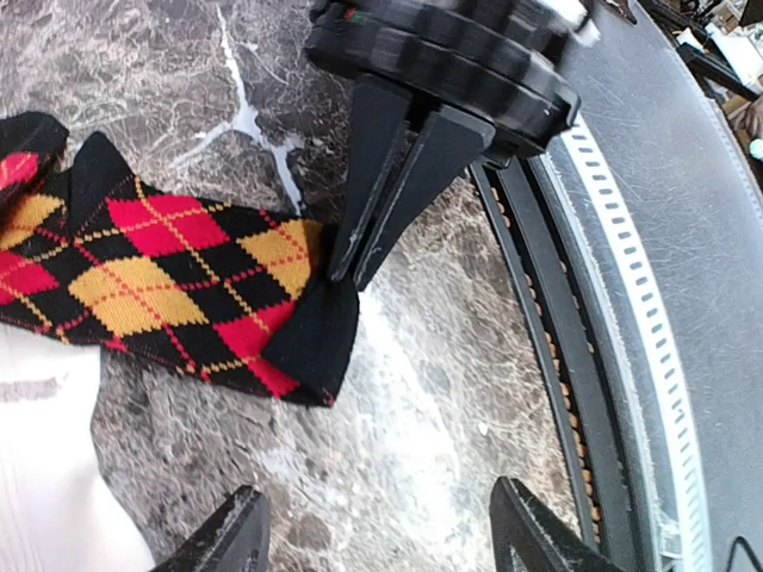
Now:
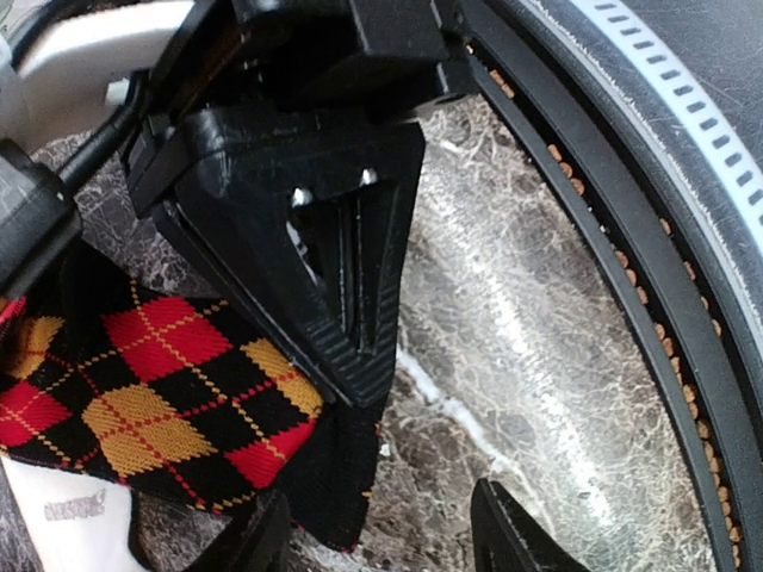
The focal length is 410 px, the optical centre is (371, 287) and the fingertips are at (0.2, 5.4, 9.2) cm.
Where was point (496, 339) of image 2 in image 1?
[432, 308]
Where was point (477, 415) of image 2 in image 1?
[412, 361]
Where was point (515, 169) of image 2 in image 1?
[466, 196]
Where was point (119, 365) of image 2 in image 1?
[121, 242]
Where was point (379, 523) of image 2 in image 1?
[323, 436]
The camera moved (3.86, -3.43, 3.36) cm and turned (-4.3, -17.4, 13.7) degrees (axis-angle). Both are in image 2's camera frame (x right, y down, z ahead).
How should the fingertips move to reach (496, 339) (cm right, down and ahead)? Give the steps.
Match in image 1: (432, 308)
Lens distortion: small
With the camera's turn undone = (432, 308) rotated by (4.3, 17.4, -13.7) degrees = (568, 245)
Shift in y = 245 - 339 = -94 px
Pixels from centre = 245 - 287 = -42 px
Depth = (focal length * move down - pixels from centre * move ahead) / shift = (410 * (-3.43) - (-42) * 3.36) / (-94) = (-1406.3 - (-141.12)) / (-94) = -1265.18 / (-94) = 13.5 cm
Right of the camera ≈ 4.3 cm
Down from the camera ≈ 1.8 cm
From the fingertips = (right, down, depth) - fingertips = (4.3, 1.8, 13.5) - (0.2, 5.4, 9.2) = (4.1, -3.6, 4.3) cm
If I closed now, would that point be between the fingertips? no
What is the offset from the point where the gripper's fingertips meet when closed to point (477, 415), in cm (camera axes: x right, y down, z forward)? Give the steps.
Match in image 1: (412, 361)
Lens distortion: small
With the camera's turn undone = (412, 361) rotated by (4.3, 17.4, -13.7) degrees = (558, 306)
Shift in y = 306 - 415 = -109 px
Pixels from centre = 306 - 287 = 19 px
Depth = (focal length * move down - pixels from centre * move ahead) / shift = (410 * (-3.43) - 19 * 3.36) / (-109) = (-1406.3 - 63.84) / (-109) = -1470.14 / (-109) = 13.5 cm
Right of the camera ≈ 3.7 cm
Down from the camera ≈ 4.5 cm
From the fingertips = (right, down, depth) - fingertips = (3.7, 4.5, 13.5) - (0.2, 5.4, 9.2) = (3.5, -0.9, 4.3) cm
If I closed now, would that point be between the fingertips? no
